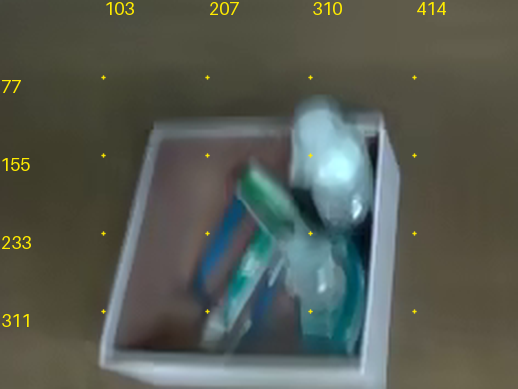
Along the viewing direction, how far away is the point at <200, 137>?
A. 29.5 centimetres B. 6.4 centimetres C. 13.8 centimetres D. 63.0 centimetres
D
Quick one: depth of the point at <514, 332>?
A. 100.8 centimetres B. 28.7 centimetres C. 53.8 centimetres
C
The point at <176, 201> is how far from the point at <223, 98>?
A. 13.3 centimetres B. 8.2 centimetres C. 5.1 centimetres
A
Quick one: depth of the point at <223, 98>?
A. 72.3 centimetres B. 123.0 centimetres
A
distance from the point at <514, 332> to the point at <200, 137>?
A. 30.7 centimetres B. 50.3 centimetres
A
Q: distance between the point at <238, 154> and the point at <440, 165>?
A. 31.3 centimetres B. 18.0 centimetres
B
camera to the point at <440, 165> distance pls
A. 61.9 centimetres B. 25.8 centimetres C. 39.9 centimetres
A
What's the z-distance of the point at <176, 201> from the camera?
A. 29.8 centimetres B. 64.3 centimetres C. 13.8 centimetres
B
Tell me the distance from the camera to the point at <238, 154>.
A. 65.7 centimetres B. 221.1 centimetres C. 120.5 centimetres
A
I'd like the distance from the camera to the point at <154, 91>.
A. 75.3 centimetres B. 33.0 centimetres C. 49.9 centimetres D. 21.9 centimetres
A
